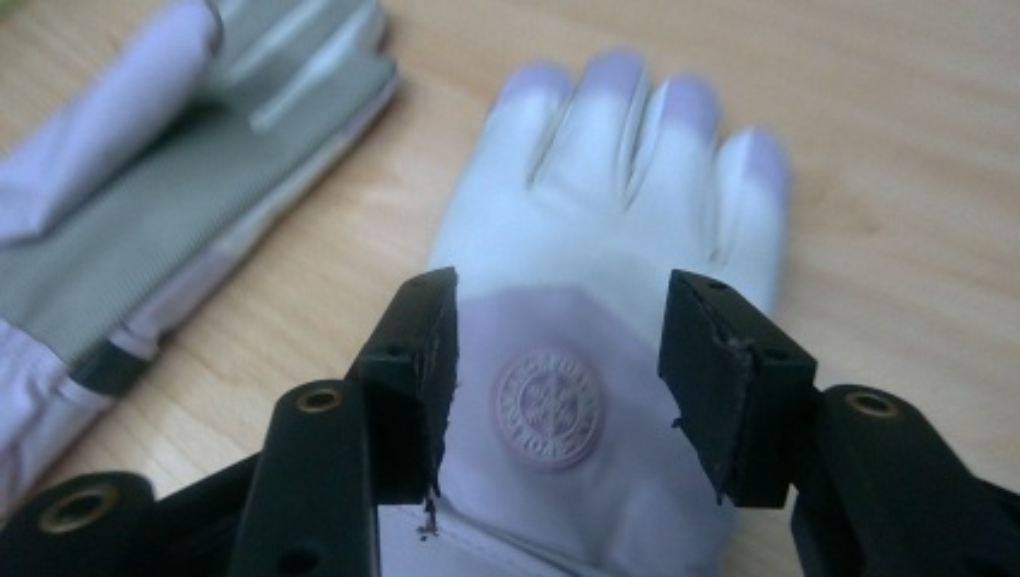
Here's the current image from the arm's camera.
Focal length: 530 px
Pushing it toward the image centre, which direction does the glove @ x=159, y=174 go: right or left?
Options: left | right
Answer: right
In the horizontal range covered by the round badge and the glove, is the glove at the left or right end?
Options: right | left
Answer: left
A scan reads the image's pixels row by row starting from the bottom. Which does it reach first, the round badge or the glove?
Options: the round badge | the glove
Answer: the round badge
